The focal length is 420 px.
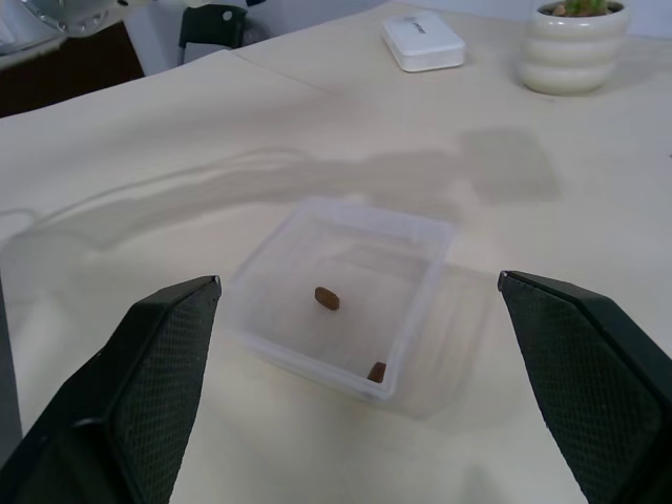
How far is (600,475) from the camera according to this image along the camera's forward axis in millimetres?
66

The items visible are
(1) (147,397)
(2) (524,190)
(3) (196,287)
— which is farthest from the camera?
(2) (524,190)

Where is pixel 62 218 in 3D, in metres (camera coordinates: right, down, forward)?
(-0.241, -0.027, 0.377)

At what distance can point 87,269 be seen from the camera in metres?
0.320

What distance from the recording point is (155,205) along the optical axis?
37.6 centimetres

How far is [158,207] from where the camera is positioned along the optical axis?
37.4 centimetres

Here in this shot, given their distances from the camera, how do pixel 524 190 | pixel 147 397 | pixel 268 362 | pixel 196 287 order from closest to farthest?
pixel 147 397, pixel 196 287, pixel 268 362, pixel 524 190

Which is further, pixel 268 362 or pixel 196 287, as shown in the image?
pixel 268 362

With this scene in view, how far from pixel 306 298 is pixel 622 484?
0.703 feet

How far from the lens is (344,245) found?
30.3 cm

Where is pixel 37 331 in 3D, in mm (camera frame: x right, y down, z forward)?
(-195, 56, 277)

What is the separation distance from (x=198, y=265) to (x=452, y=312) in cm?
17.9

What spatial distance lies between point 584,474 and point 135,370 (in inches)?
2.95

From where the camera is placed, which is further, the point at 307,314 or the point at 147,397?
the point at 307,314

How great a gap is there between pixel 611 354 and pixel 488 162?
33.5 cm

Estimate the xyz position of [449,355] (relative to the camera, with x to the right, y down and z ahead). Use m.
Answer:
(0.066, 0.058, 0.223)

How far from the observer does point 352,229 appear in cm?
31.6

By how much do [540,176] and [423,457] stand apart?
0.852 ft

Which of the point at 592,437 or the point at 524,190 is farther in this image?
the point at 524,190

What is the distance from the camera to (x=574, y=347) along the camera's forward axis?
0.072 m

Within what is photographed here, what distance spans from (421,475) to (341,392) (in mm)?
54

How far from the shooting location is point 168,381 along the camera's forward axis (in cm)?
7.0

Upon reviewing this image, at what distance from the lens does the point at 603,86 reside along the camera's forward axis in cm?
45.8
